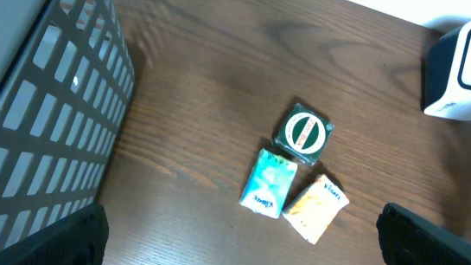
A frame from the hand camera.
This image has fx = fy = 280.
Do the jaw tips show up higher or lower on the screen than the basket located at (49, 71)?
lower

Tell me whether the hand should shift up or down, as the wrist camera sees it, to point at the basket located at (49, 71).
up

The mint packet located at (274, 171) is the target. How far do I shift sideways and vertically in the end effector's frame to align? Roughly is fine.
right: 4 centimetres and down: 14 centimetres

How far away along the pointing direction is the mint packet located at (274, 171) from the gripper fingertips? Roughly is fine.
22 centimetres

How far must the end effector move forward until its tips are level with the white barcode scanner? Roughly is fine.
29 centimetres

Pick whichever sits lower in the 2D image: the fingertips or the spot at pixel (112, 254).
the spot at pixel (112, 254)

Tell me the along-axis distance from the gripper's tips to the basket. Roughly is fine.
9 centimetres

